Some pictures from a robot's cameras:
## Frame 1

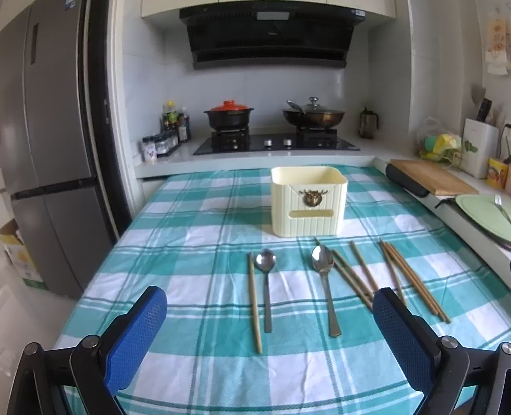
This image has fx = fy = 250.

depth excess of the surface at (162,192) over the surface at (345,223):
25.1 cm
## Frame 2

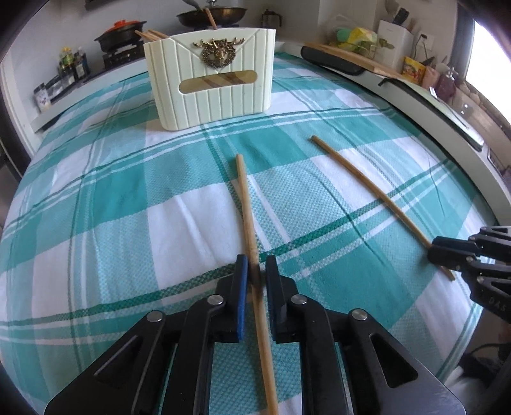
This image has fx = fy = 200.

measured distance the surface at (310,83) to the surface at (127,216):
42.7 cm
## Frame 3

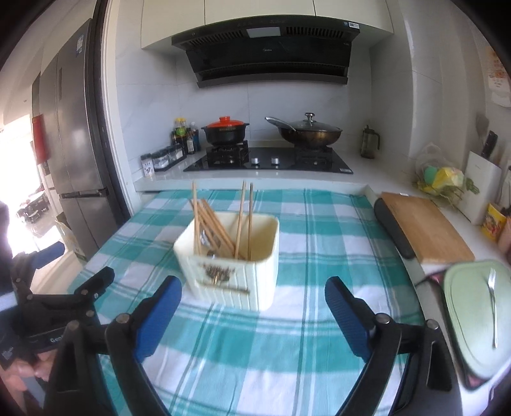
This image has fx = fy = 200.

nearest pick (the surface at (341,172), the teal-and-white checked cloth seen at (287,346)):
The teal-and-white checked cloth seen at (287,346)
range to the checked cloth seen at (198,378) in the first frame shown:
25.1 cm
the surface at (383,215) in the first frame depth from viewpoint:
60.3 cm
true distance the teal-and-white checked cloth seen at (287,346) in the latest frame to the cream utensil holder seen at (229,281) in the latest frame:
14.2 cm
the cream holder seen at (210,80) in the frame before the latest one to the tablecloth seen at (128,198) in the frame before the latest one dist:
16.2 cm
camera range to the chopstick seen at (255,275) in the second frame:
12.4 cm
